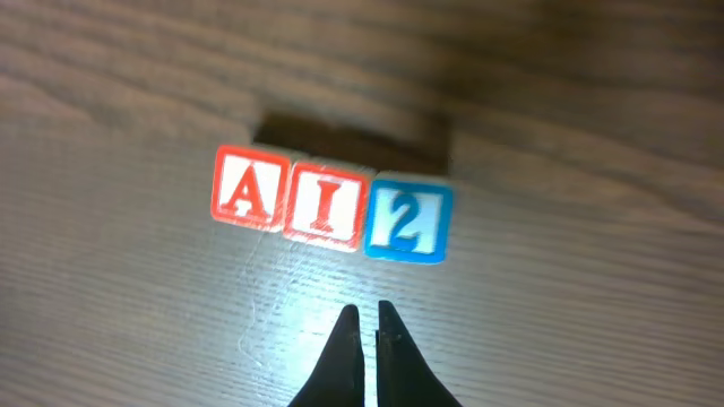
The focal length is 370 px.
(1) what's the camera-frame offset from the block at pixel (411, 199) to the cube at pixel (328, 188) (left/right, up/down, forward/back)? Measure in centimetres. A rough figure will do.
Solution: 3 to the left, then 0 up, then 0 forward
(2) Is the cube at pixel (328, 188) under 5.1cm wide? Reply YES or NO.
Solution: YES.
